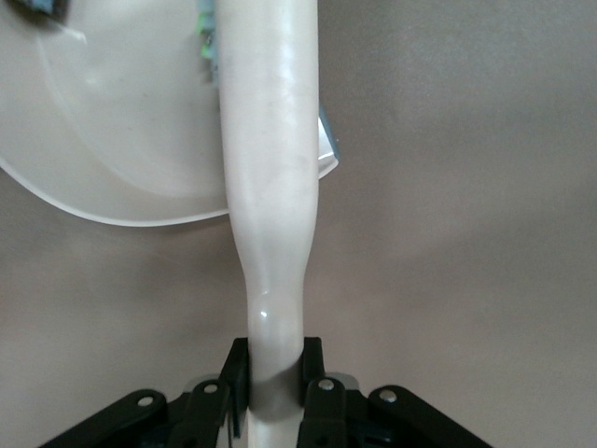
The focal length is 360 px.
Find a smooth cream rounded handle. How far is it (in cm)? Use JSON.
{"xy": [266, 36], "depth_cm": 13.3}
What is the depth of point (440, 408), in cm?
24.9
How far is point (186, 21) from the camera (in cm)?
20.8
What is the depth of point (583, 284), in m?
0.22
